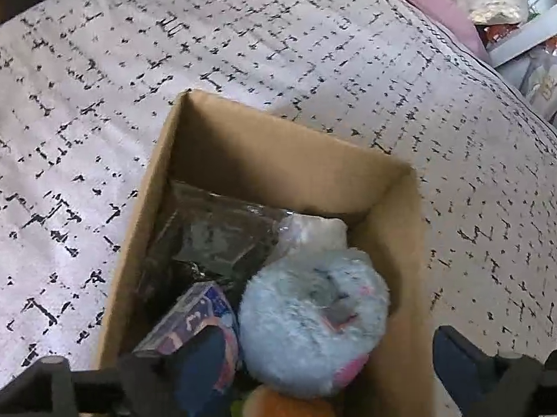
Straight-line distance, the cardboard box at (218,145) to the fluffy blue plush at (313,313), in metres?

0.121

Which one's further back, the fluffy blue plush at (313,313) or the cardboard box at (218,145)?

cardboard box

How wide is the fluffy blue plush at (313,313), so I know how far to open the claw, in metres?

0.074

